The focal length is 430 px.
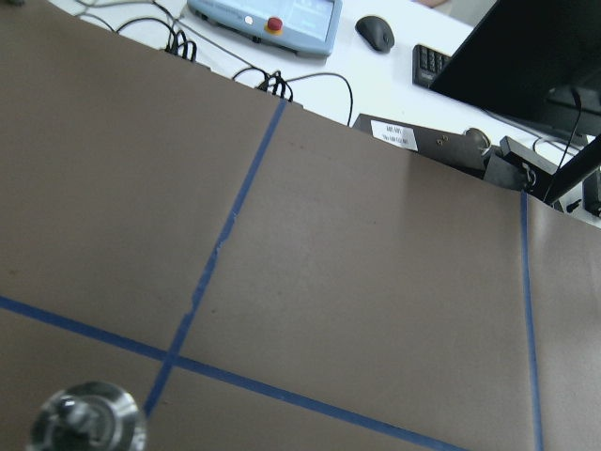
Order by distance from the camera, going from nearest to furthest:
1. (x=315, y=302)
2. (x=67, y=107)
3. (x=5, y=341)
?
(x=5, y=341)
(x=315, y=302)
(x=67, y=107)

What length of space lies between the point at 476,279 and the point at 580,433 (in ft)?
0.671

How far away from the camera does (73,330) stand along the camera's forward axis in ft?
1.296

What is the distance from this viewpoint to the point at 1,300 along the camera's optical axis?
39.0cm

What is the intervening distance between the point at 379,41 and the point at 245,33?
310 mm

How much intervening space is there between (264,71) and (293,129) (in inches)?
8.90

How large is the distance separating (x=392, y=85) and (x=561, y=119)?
0.327 metres

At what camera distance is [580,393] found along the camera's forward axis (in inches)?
20.59

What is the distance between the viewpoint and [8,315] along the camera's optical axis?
386 millimetres

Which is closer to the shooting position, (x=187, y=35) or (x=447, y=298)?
(x=447, y=298)

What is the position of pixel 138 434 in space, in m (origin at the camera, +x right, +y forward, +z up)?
(-0.088, 0.233, -0.113)

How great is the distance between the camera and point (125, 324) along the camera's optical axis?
0.411 meters

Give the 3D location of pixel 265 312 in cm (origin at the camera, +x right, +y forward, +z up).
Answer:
(-3.8, 45.9, -9.3)

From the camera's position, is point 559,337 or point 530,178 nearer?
point 559,337

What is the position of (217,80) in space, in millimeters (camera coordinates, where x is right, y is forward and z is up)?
(-121, 623, 206)

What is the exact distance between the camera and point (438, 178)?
0.650 meters

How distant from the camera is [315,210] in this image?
1.808 feet

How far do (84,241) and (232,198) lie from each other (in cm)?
16.7

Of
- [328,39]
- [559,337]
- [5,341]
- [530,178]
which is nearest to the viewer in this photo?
[5,341]

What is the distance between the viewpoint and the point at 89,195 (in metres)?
0.470

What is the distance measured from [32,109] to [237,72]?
38.6 centimetres

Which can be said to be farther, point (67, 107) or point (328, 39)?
point (328, 39)

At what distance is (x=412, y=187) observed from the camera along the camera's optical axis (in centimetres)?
62.3
